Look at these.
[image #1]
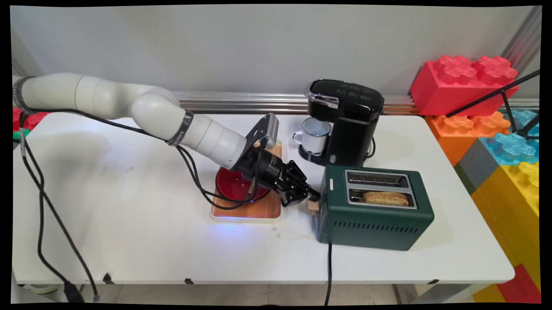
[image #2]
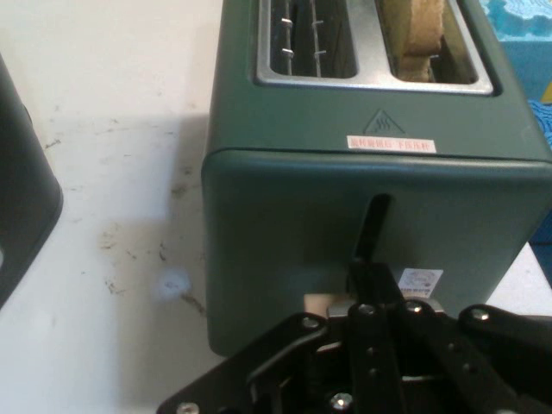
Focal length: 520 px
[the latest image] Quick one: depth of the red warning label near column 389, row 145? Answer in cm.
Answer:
17.9
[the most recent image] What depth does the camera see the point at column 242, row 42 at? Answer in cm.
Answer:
21.3
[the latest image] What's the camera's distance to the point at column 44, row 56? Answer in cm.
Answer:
45.9
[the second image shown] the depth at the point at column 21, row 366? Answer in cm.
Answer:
28.0
